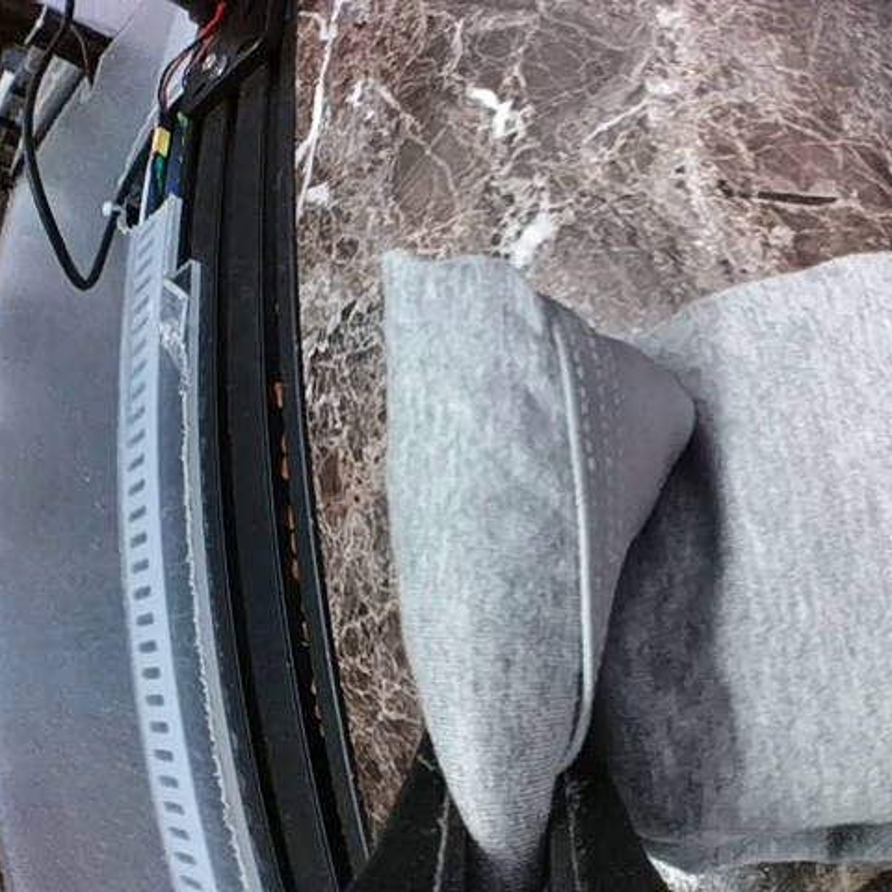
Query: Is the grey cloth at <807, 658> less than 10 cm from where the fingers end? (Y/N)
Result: Y
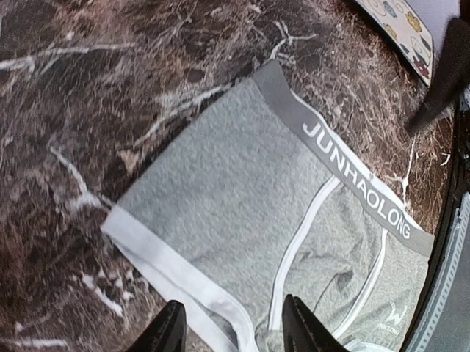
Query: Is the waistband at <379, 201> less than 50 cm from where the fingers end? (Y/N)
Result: Y
